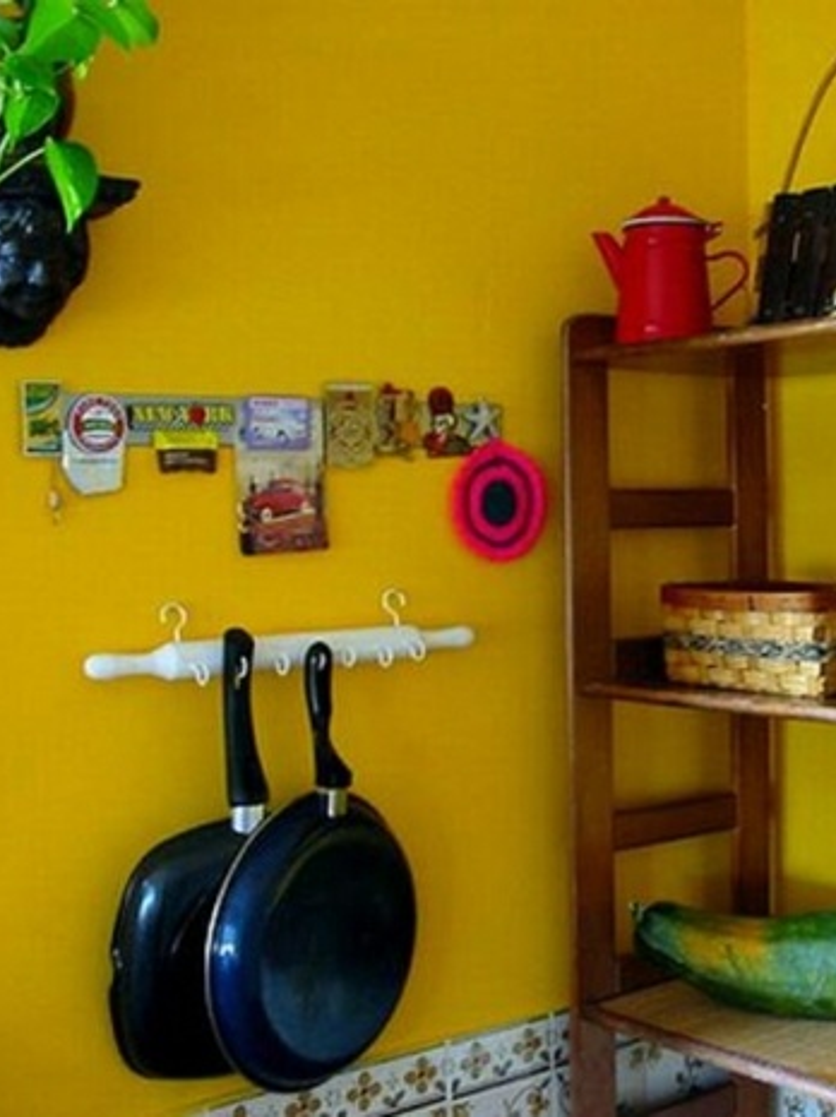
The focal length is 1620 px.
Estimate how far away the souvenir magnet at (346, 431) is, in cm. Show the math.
Edge pixels: (348, 383), (352, 468)
Physical span ≈ 10.0 cm
Apparent span = √((352 - 348)² + (468 - 383)²) = 85 px
Depth = focal length · physical span / apparent span = 1620 · 10.0 / 85 = 190.6 cm
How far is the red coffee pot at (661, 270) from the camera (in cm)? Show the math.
Edge pixels: (615, 292), (748, 259)
Physical span ≈ 16.6 cm
Apparent span = √((748 - 615)² + (292 - 259)²) = 137 px
Depth = focal length · physical span / apparent span = 1620 · 16.6 / 137 = 196.3 cm
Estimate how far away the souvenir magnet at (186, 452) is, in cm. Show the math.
Edge pixels: (152, 444), (220, 444)
Physical span ≈ 7.3 cm
Apparent span = 220 - 152 = 68 px
Depth = focal length · physical span / apparent span = 1620 · 7.3 / 68 = 173.9 cm
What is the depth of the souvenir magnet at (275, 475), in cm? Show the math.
Edge pixels: (277, 395), (284, 553)
Physical span ≈ 18.0 cm
Apparent span = √((284 - 277)² + (553 - 395)²) = 158 px
Depth = focal length · physical span / apparent span = 1620 · 18.0 / 158 = 184.6 cm
